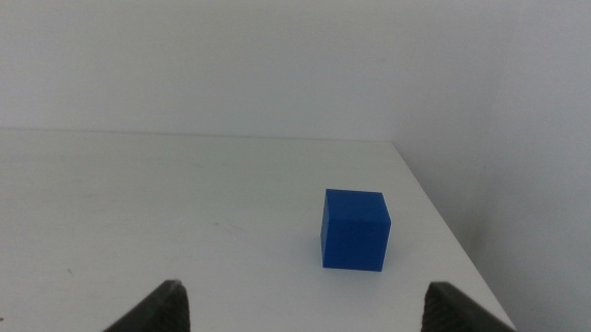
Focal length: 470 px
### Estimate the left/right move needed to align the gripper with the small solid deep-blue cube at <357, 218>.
Right 5.2cm

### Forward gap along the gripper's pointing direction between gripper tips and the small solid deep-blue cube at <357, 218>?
24.0cm

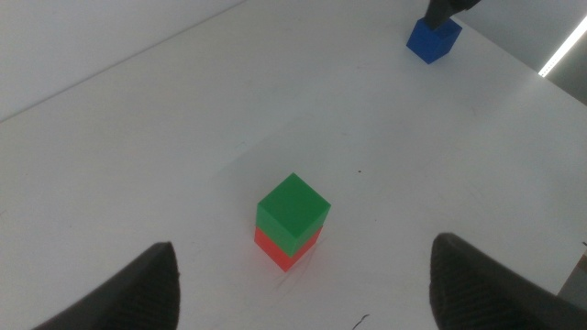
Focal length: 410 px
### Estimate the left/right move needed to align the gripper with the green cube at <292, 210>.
Left 0.5cm

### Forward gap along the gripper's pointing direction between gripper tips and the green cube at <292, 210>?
23.2cm

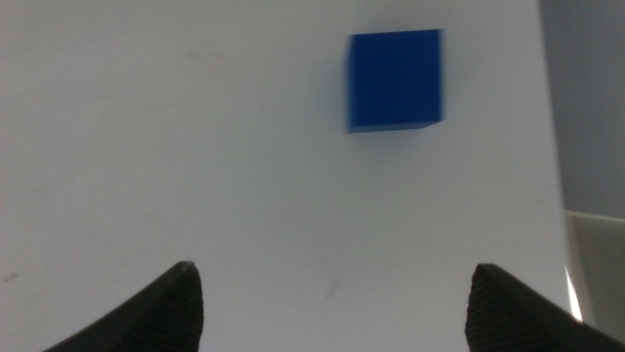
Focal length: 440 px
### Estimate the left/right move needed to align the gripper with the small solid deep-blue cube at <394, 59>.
Right 3.8cm

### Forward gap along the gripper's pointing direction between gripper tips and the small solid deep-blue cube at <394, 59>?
15.0cm

